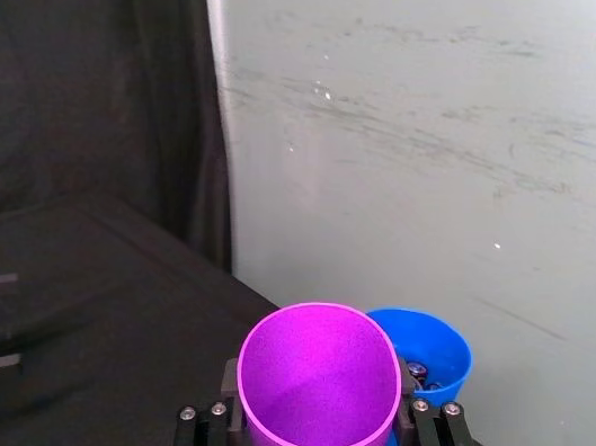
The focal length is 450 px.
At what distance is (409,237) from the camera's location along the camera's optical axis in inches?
27.03

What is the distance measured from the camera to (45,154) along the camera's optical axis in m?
0.73

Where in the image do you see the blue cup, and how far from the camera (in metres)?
[435,348], 0.248 metres

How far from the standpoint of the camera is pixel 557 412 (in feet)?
1.96

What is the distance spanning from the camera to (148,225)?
690mm

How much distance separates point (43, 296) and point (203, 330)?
0.689 ft

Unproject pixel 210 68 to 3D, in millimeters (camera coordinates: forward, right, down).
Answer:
(880, -175, -308)

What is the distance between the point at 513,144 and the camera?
1.739 feet

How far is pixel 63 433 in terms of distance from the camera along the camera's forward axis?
36.4 cm

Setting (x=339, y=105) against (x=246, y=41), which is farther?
(x=246, y=41)

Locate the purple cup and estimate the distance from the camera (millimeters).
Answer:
(319, 394), 173 millimeters

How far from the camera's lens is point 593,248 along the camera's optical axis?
1.644ft

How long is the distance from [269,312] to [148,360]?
0.14 meters

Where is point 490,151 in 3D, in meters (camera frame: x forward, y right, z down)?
(0.553, 0.236, -0.088)

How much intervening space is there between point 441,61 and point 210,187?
1.838 ft

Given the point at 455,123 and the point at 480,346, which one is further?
the point at 480,346

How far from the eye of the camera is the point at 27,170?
2.375ft

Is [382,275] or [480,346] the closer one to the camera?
[480,346]

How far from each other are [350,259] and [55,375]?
0.51 m
